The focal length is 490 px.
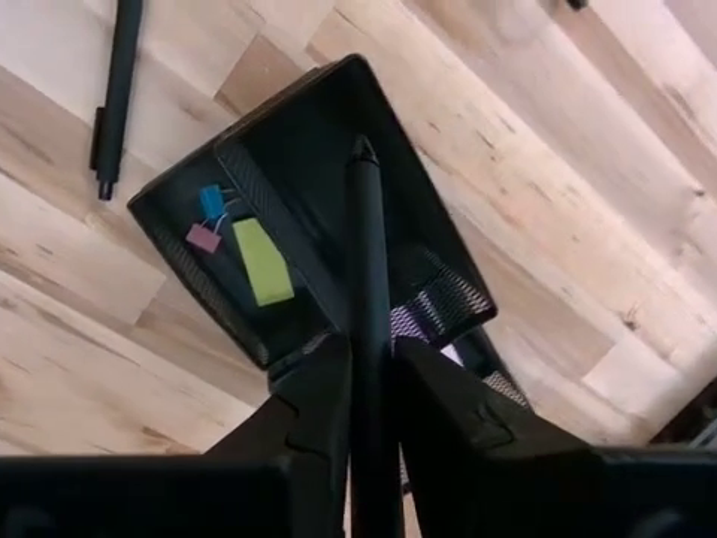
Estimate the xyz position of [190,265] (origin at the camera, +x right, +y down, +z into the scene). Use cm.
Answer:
(-8.7, -0.2, 24.7)

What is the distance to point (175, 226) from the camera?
24.2cm

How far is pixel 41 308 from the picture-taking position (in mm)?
245

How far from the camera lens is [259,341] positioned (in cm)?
26.9

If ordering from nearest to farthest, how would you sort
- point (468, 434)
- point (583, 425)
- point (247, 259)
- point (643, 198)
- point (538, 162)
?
point (468, 434), point (247, 259), point (538, 162), point (643, 198), point (583, 425)

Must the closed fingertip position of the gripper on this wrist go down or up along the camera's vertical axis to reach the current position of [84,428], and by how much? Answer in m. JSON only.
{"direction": "down", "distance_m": 0.073}

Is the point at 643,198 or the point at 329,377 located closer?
the point at 329,377

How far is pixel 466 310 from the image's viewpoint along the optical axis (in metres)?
0.195

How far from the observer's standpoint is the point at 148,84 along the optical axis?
22.3 centimetres

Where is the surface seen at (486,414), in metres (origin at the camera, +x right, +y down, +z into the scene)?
(0.018, 0.020, 0.069)

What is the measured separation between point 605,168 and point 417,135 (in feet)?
0.382

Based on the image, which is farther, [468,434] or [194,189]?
[194,189]

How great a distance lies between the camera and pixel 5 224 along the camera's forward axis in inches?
8.99

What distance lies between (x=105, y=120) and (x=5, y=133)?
47 mm

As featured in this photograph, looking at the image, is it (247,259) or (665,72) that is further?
(665,72)

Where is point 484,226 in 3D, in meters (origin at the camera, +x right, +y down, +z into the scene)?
(0.072, -0.024, 0.285)

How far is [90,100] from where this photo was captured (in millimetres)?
220

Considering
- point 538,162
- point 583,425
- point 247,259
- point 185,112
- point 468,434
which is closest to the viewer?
point 468,434

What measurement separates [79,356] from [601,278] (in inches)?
12.32

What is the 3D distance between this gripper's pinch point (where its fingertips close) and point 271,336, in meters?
0.172

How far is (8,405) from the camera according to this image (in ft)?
0.847

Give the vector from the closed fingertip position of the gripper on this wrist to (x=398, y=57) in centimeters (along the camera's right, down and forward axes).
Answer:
(1.5, -12.4, 13.4)

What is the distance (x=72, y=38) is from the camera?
0.690 feet

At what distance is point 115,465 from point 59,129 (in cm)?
23.7

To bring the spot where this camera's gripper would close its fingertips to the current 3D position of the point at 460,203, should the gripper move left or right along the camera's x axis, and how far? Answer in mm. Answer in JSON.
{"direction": "right", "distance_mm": 53}

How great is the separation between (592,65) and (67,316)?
0.311 metres

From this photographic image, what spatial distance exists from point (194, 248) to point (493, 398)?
0.205 m
